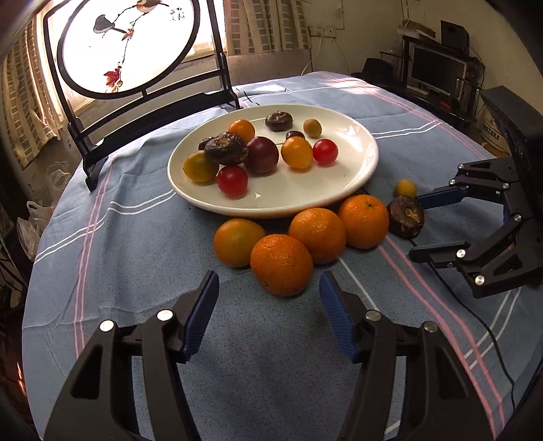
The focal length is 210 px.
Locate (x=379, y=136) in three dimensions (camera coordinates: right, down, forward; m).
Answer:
(0.183, -0.142, 0.287)

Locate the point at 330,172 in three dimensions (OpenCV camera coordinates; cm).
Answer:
(6.9, -5.6, 22.2)

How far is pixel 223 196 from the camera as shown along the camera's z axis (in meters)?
0.212

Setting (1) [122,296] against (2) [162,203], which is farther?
(2) [162,203]

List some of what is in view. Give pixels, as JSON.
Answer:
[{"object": "white plate", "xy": [360, 173]}]

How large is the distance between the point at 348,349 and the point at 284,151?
19.7cm

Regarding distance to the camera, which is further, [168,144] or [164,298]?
[168,144]

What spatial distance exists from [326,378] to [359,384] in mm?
76

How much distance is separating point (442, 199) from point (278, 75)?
1162 mm

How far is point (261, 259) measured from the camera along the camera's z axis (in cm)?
12.6

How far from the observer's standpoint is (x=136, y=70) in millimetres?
259

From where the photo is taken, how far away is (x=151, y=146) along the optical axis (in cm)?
34.4

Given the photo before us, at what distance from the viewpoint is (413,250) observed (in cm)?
14.0

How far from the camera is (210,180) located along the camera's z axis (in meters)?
0.228

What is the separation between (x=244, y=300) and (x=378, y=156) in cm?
18.8

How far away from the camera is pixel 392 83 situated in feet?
2.850

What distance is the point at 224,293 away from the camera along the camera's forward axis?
149 millimetres

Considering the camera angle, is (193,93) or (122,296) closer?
(122,296)
